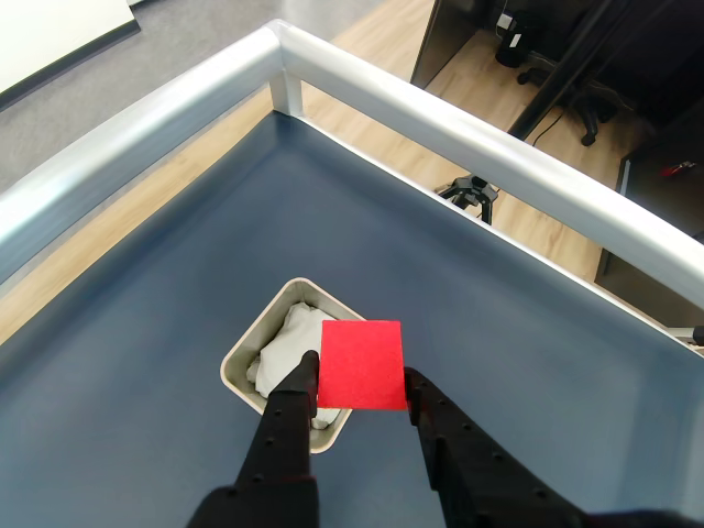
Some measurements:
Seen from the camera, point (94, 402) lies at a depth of 10.1 inches.
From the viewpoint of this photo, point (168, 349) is 11.0 inches away.
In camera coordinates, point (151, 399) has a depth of 10.4 inches.
